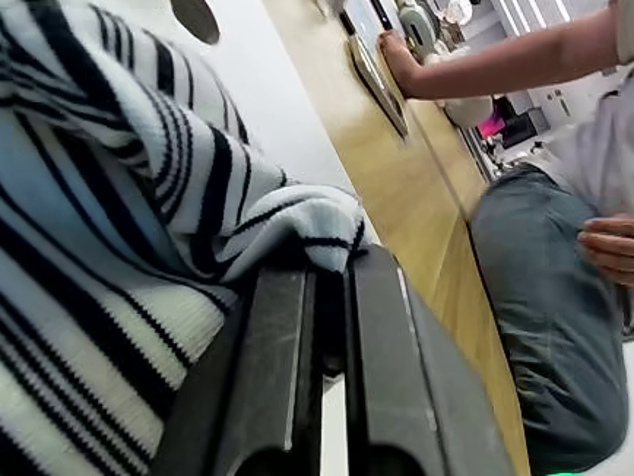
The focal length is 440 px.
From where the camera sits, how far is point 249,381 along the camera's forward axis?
61mm

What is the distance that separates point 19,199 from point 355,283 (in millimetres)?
67

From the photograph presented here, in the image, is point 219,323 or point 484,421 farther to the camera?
point 219,323

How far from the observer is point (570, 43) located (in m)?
0.629

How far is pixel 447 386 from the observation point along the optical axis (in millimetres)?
61

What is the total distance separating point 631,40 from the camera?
0.592m

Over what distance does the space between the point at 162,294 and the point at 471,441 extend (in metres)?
0.063

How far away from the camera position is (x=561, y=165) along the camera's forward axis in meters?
0.710

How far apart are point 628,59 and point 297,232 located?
74.6cm

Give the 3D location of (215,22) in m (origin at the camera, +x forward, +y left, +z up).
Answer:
(0.264, 0.060, 0.129)

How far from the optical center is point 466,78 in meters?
0.671

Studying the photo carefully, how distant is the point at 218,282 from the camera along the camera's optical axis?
8.8 cm

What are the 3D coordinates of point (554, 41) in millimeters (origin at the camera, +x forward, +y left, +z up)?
(637, -353, 292)

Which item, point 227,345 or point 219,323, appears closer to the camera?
point 227,345

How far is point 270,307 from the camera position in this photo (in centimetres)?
7.1

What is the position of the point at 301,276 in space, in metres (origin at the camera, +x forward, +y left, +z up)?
(0.076, 0.003, -0.007)

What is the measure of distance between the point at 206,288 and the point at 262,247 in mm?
18

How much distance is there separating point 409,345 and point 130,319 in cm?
5.6

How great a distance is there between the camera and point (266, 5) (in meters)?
0.365

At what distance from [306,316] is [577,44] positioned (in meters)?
0.736
